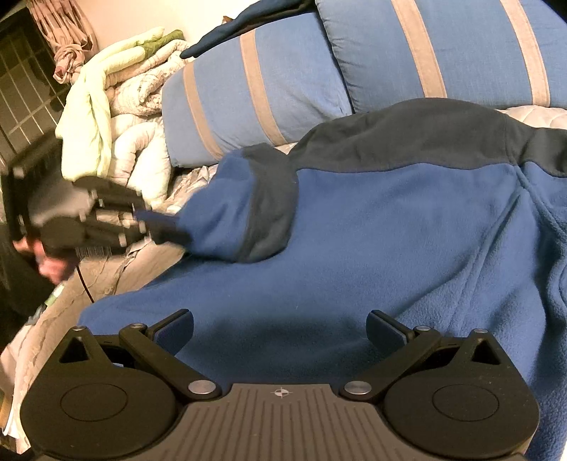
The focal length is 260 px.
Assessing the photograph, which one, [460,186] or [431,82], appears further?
[431,82]

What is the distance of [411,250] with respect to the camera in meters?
0.218

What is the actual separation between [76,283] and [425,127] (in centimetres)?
99.7

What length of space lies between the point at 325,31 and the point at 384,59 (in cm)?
15.1

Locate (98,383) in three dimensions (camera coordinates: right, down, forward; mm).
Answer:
(-48, 38, 47)

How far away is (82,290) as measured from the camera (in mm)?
616

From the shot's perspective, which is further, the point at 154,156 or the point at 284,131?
the point at 154,156

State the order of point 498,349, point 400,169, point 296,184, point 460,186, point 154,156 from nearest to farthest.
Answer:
1. point 498,349
2. point 460,186
3. point 400,169
4. point 296,184
5. point 154,156

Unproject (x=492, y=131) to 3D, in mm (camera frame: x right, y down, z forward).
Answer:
(278, -137, 253)

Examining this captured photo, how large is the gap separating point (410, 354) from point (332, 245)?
8.04 inches

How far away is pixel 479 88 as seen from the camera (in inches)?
12.32

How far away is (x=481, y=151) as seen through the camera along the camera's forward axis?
0.841 feet

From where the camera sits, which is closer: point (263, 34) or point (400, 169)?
point (400, 169)

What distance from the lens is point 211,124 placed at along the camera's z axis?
0.653 meters

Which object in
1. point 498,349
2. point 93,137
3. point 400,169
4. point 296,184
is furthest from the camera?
point 93,137

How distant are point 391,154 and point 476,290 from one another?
0.232 m

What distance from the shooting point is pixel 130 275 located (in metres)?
0.524

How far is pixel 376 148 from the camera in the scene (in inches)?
13.71

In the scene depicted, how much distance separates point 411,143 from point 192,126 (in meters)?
0.591

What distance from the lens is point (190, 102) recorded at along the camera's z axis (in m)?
0.650

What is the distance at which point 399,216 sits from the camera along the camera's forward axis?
252mm

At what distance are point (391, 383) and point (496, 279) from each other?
0.491ft

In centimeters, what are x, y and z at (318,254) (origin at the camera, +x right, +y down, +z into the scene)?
(3.6, 2.4, 26.8)
